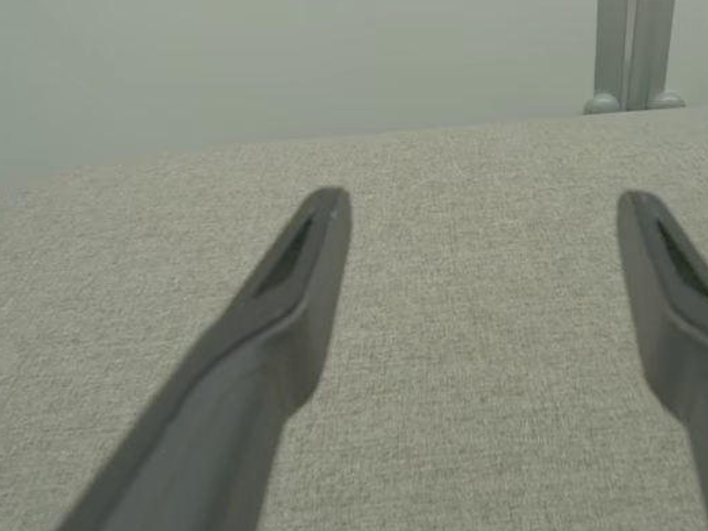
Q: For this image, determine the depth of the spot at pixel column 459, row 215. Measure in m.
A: 0.311 m
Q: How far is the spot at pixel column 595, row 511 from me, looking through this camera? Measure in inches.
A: 7.5 in
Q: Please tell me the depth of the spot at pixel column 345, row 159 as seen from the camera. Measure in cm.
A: 37.8 cm
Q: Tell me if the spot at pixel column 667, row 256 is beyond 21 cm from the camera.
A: No
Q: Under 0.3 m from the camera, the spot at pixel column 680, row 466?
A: Yes
